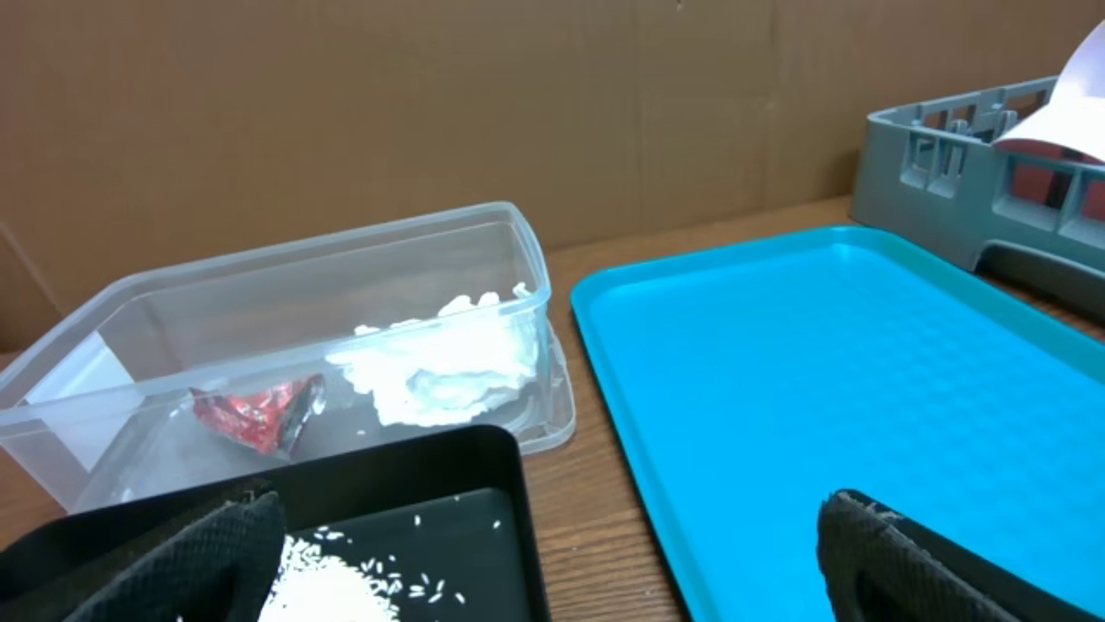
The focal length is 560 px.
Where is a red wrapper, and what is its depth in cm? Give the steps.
Location: (259, 417)
Edge pixels: (205, 424), (318, 411)
Span in pixels = √((318 - 205)² + (424 - 411)²) = 114 px
Physical span ≈ 5.8 cm
Distance from the camera = focal length × physical span / span in pixels = 560 × 5.8 / 114 = 28.5 cm
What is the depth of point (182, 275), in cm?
42.8
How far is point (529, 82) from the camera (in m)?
0.544
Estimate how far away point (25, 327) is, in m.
0.595
